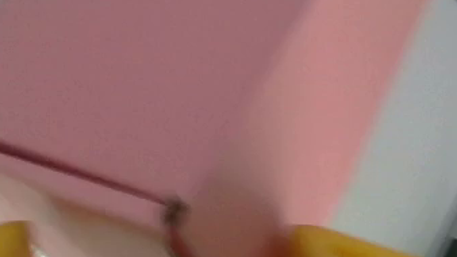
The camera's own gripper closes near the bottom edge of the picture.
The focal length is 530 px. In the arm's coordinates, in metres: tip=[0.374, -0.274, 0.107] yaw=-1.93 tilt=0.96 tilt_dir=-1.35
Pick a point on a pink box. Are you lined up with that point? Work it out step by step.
Pink box: pixel (169, 99)
Spot straight below the gripper: (171, 249)
Offset right in the image ≈ -0.004 m
Offset up in the image ≈ 0.026 m
Image right, in the arm's axes = (cos(yaw), sin(yaw)) = (cos(-1.93), sin(-1.93)) = (-0.352, -0.936)
Image up, in the arm's axes = (-sin(yaw), cos(yaw)) = (0.936, -0.352)
Move = offset right * image right + offset up * image up = -0.004 * (-0.352, -0.936) + 0.026 * (0.936, -0.352) = (0.026, -0.005) m
Goal = tip + move = (0.374, -0.274) + (0.026, -0.005) = (0.400, -0.279) m
Distance to move = sqrt(0.026^2 + (-0.005)^2) = 0.026 m
Lined up (within 0.02 m)? 0.026 >= 0.02, so no
